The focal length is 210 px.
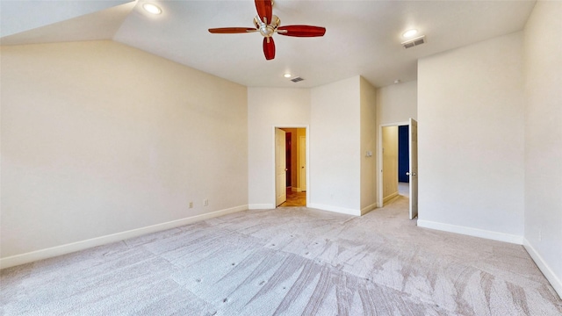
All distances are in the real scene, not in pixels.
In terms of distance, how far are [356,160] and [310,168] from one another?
114cm

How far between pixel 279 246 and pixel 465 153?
3.21m

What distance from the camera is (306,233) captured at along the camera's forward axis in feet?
11.3

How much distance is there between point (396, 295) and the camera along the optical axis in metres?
1.89

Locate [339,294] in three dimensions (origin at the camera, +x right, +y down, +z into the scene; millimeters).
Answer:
(527, 1233, 1901)

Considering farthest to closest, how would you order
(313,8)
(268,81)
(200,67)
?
(268,81) → (200,67) → (313,8)

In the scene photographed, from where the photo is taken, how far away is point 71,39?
2.71m

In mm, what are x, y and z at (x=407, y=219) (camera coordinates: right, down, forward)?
(2544, 1224, 4223)

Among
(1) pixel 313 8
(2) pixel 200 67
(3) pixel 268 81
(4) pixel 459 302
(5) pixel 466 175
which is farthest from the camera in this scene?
(3) pixel 268 81

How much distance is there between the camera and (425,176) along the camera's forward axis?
12.0ft

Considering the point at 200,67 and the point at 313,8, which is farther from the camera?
the point at 200,67

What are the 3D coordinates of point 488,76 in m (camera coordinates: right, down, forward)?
(3.09, -1.21, 3.13)

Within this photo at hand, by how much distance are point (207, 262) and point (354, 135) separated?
3643mm

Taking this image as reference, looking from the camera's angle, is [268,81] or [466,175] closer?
[466,175]

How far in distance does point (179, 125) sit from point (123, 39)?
1460 mm

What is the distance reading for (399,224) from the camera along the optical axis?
3.92 meters

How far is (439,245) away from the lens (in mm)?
2949

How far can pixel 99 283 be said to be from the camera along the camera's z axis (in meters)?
2.11

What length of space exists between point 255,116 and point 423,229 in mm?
4080

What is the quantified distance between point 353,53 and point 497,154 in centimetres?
261

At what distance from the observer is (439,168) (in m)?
3.53

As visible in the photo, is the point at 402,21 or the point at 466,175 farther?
the point at 466,175

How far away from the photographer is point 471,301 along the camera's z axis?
5.93 feet
